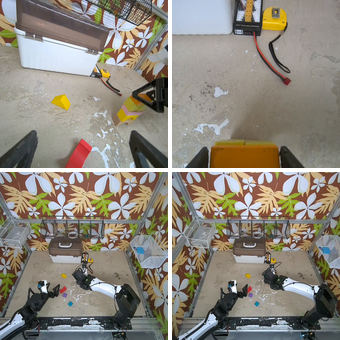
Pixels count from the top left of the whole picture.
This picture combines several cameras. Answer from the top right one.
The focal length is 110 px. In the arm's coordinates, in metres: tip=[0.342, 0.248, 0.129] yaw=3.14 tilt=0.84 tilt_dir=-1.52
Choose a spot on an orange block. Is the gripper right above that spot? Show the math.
Orange block: at (245, 167)
Spot straight below the gripper: (242, 153)
Offset right in the image: about 0.002 m
Offset up in the image: about -0.008 m
Image right, in the arm's axes = (cos(yaw), sin(yaw)) = (cos(3.14), sin(3.14)) = (-1.000, 0.002)
Image up, in the arm's axes = (-sin(yaw), cos(yaw)) = (-0.002, -1.000)
Move = offset right * image right + offset up * image up = 0.002 * (-1.000, 0.002) + (-0.008) * (-0.002, -1.000) = (-0.002, 0.008) m
Target = tip + move = (0.342, 0.248) + (-0.002, 0.008) = (0.340, 0.256) m
Distance to move = sqrt((-0.002)^2 + 0.008^2) = 0.008 m
Lined up (within 0.02 m)? 0.008 < 0.02, so yes
